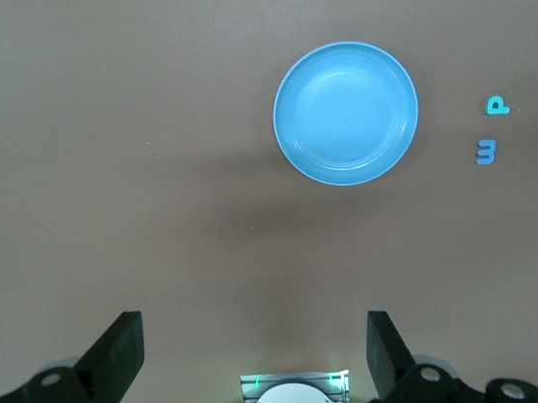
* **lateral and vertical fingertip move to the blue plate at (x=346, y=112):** Right by 10 cm; up by 12 cm
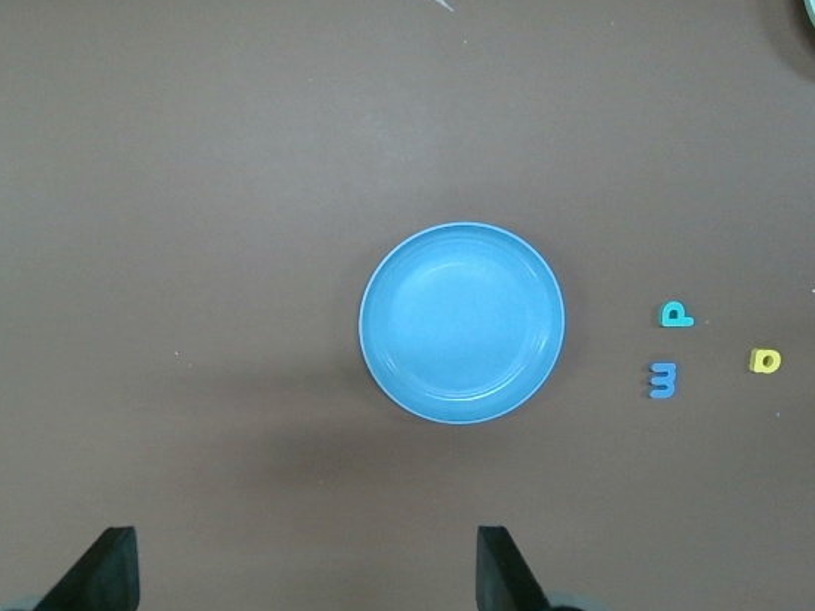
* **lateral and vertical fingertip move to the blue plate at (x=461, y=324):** Right by 12 cm; up by 2 cm
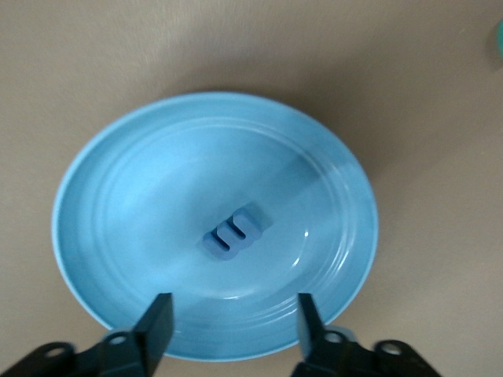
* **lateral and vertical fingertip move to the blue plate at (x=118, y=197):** Left by 7 cm; up by 6 cm
